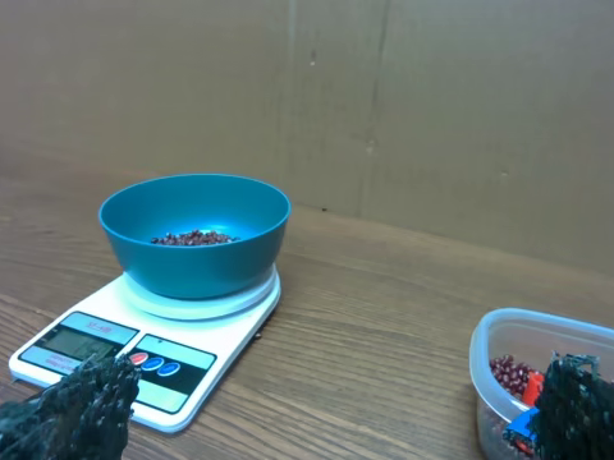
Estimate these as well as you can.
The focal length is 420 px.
Q: Which direction, left or right, aligns the end effector with the blue bowl at (233, 205)?
A: left
Q: camera to the scale at (182, 337) distance pls
Give it in centimetres.
A: 34.1 centimeters
Q: Project the fingertip-to-blue bowl at (233, 205) vector onto the approach axis: how long is it in centimetres?
A: 36.0 centimeters
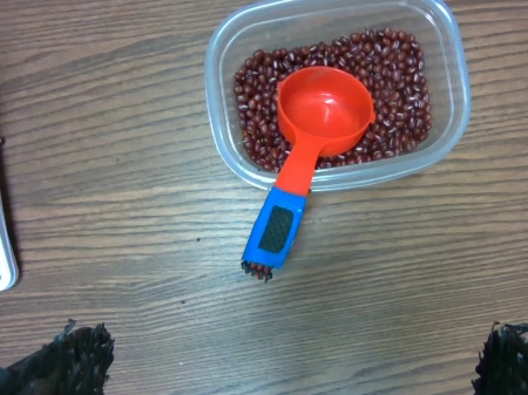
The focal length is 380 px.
Q: Which direction, left or right, aligns the end effector with the scoop at (324, 103)?
A: right
Q: camera to the scoop at (324, 103) distance pls
Give it in centimetres.
A: 27.5 centimeters
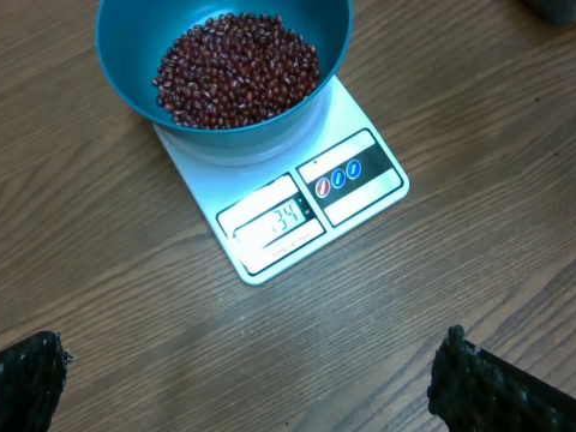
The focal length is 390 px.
Q: Which direction, left or right, aligns the end effector with the blue bowl at (139, 25)?
A: left
Q: camera to the blue bowl at (139, 25) distance pls
Give it in centimetres.
A: 29.2 centimeters
